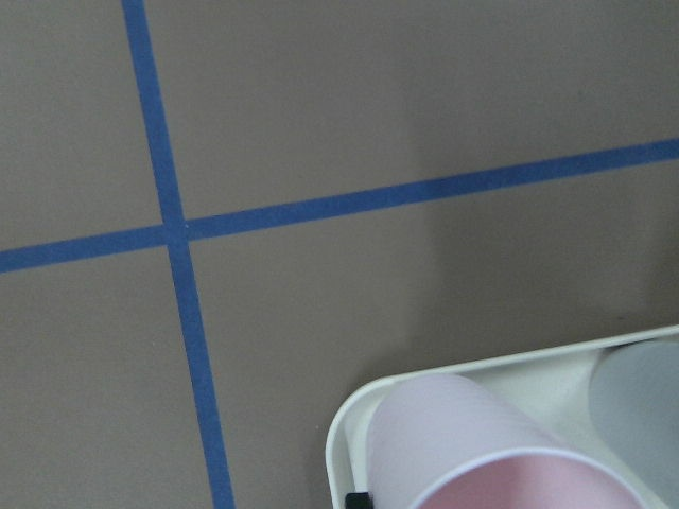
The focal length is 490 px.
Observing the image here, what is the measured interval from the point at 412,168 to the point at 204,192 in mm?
100

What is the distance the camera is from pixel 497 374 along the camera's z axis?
23.8 cm

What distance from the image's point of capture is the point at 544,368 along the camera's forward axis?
0.787 ft

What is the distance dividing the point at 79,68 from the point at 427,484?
0.228m

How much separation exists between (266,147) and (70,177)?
0.092 m

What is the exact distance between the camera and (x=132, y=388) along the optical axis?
0.232m

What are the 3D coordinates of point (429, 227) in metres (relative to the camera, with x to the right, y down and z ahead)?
(0.043, -0.015, 0.239)

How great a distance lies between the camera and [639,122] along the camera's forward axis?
9.58 inches

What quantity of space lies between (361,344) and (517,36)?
0.549ft

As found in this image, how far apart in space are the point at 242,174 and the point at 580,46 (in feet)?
0.579

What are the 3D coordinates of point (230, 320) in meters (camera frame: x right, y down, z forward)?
(-0.052, 0.030, 0.234)

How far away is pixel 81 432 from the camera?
0.758ft

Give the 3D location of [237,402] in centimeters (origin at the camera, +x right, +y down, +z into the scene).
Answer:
(-4.9, 6.9, 23.5)

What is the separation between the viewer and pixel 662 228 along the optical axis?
24.5 centimetres

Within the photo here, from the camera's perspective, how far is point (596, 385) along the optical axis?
236mm

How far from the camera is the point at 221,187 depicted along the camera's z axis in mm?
233

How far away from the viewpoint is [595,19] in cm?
24.1

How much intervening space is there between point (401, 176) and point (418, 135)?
0.85 inches
